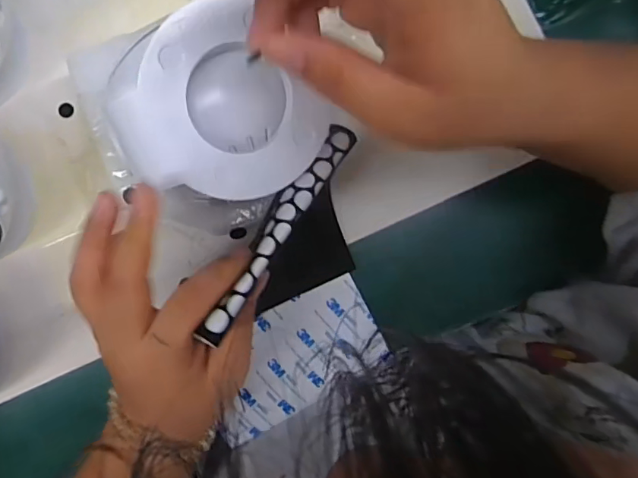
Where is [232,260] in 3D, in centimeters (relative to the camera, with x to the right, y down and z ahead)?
(-4.0, 1.0, 22.6)

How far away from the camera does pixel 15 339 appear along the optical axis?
320 mm

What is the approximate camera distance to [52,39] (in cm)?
31.5

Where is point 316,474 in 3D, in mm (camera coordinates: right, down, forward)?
(-5, 161, 359)

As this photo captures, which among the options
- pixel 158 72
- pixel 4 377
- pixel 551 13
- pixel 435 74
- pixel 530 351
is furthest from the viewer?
pixel 551 13

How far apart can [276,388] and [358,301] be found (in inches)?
3.08

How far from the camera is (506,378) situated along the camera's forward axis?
0.975 ft

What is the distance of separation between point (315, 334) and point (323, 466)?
96mm

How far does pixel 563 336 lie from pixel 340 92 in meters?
0.221

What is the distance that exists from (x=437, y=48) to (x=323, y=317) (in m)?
0.213

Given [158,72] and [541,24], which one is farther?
[541,24]

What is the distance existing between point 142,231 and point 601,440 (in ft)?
0.709

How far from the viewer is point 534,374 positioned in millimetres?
281

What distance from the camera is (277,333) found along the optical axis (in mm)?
336

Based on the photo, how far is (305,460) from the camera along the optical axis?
35.9 cm

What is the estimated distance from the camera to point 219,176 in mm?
215

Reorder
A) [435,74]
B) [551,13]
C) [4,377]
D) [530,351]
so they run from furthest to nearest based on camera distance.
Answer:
[551,13]
[4,377]
[530,351]
[435,74]

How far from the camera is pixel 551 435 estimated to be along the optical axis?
0.884 ft

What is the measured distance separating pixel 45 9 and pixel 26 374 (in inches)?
9.89

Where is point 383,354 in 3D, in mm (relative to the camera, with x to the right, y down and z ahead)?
(39, 75, 343)

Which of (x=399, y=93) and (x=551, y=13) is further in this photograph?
(x=551, y=13)

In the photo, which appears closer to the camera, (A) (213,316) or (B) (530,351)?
(A) (213,316)

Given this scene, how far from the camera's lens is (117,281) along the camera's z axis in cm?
20.2
